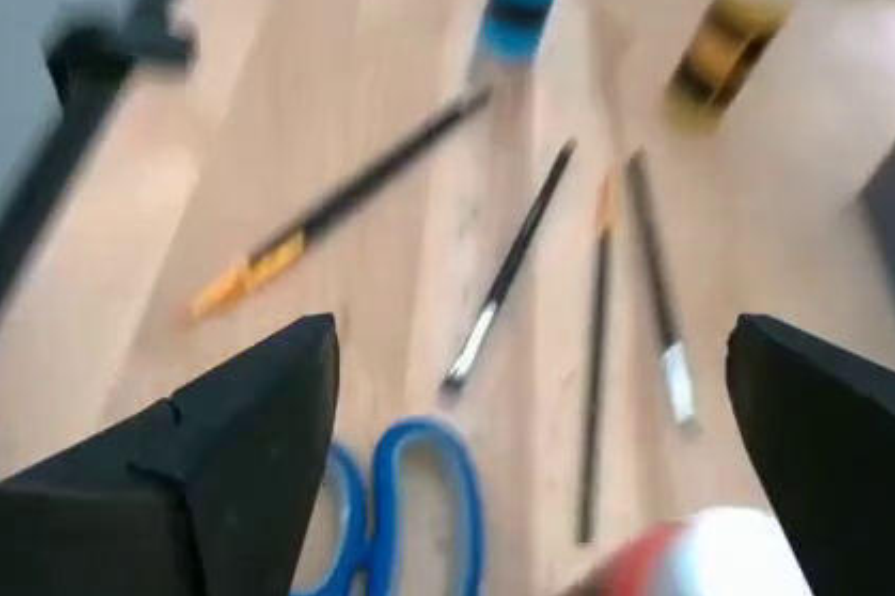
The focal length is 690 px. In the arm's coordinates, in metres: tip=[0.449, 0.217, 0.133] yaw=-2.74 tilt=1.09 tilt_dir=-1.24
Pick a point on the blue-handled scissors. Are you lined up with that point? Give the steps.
Blue-handled scissors: pixel (396, 507)
Going straight down, the gripper lands at: (444, 571)
Gap right in the image ~ -0.016 m
Gap up in the image ~ 0.016 m
Image right, in the arm's axes = (cos(yaw), sin(yaw)) = (cos(-2.74), sin(-2.74)) = (-0.920, -0.391)
Image up, in the arm's axes = (-sin(yaw), cos(yaw)) = (0.391, -0.920)
Move = gap right * image right + gap up * image up = -0.016 * (-0.920, -0.391) + 0.016 * (0.391, -0.920) = (0.021, -0.008) m
Goal = tip + move = (0.449, 0.217) + (0.021, -0.008) = (0.470, 0.209) m
Length of the move = sqrt(0.021**2 + (-0.008)**2) = 0.022 m
Lined up (within 0.02 m)? 0.022 >= 0.02, so no
